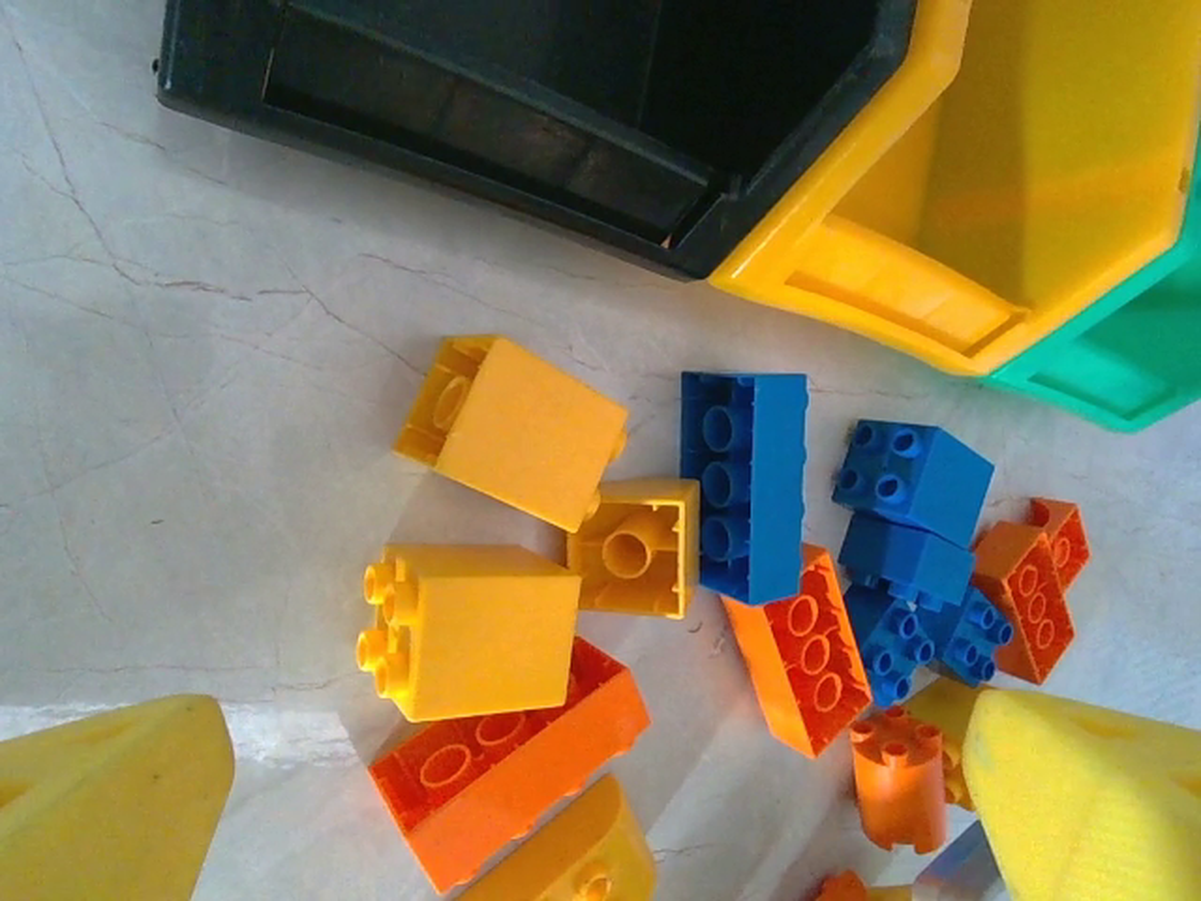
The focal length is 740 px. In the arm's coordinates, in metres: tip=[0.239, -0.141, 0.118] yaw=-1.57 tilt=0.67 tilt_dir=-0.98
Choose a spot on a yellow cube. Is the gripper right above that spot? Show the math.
Yellow cube: at (501, 421)
Spot straight below the gripper: (397, 591)
Offset right in the image ≈ 0.021 m
Offset up in the image ≈ 0.035 m
Image right, in the arm's axes = (cos(yaw), sin(yaw)) = (cos(-1.57), sin(-1.57)) = (0.001, -1.000)
Image up, in the arm's axes = (-sin(yaw), cos(yaw)) = (1.000, 0.001)
Move = offset right · image right + offset up · image up = 0.021 · (0.001, -1.000) + 0.035 · (1.000, 0.001) = (0.035, -0.021) m
Goal = tip + move = (0.239, -0.141) + (0.035, -0.021) = (0.274, -0.162) m
Distance to move = √(0.035² + (-0.021)²) = 0.041 m
Lined up (within 0.02 m)? 0.041 ≥ 0.02, so no
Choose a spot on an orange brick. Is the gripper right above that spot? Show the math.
Orange brick: at (470, 783)
Spot straight below the gripper: (397, 591)
Offset right in the image ≈ 0.016 m
Offset up in the image ≈ -0.050 m
Image right, in the arm's axes = (cos(yaw), sin(yaw)) = (cos(-1.57), sin(-1.57)) = (0.001, -1.000)
Image up, in the arm's axes = (-sin(yaw), cos(yaw)) = (1.000, 0.001)
Move = offset right · image right + offset up · image up = 0.016 · (0.001, -1.000) + (-0.050) · (1.000, 0.001) = (-0.050, -0.016) m
Goal = tip + move = (0.239, -0.141) + (-0.050, -0.016) = (0.189, -0.157) m
Distance to move = √((-0.050)² + (-0.016)²) = 0.052 m
Lined up (within 0.02 m)? 0.052 ≥ 0.02, so no
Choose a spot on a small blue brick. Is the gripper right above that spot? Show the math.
Small blue brick: at (740, 421)
Spot straight below the gripper: (397, 591)
Offset right in the image ≈ 0.096 m
Offset up in the image ≈ 0.032 m
Image right, in the arm's axes = (cos(yaw), sin(yaw)) = (cos(-1.57), sin(-1.57)) = (0.001, -1.000)
Image up, in the arm's axes = (-sin(yaw), cos(yaw)) = (1.000, 0.001)
Move = offset right · image right + offset up · image up = 0.096 · (0.001, -1.000) + 0.032 · (1.000, 0.001) = (0.032, -0.096) m
Goal = tip + move = (0.239, -0.141) + (0.032, -0.096) = (0.271, -0.237) m
Distance to move = √(0.032² + (-0.096)²) = 0.101 m
Lined up (within 0.02 m)? 0.101 ≥ 0.02, so no
